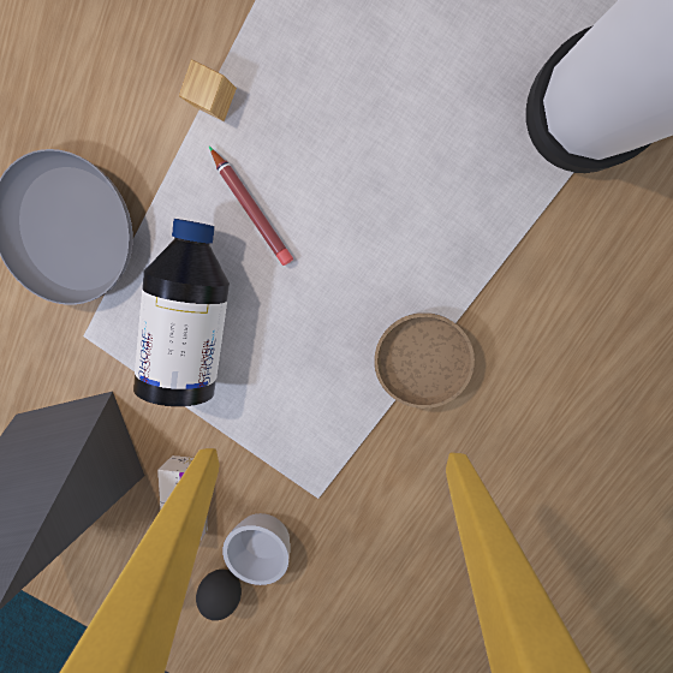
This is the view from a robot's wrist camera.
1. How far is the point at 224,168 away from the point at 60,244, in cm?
16.7 centimetres
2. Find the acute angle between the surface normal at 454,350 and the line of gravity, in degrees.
0 degrees
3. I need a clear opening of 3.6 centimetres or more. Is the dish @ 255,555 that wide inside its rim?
yes
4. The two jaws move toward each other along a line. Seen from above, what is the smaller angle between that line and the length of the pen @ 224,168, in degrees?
54 degrees
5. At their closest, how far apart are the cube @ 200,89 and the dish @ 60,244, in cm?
8.7 centimetres
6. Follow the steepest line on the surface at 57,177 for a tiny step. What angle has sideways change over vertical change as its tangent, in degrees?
90 degrees
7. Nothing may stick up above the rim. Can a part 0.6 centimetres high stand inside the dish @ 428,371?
yes
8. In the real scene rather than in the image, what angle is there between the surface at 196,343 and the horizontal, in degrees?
47 degrees
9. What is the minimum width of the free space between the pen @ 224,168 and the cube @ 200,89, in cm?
2.1 centimetres
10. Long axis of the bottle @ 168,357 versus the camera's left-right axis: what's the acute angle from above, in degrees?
79 degrees
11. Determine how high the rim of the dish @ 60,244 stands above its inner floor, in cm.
1.7 centimetres
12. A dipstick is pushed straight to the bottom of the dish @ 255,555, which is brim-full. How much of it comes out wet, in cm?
2.4 centimetres
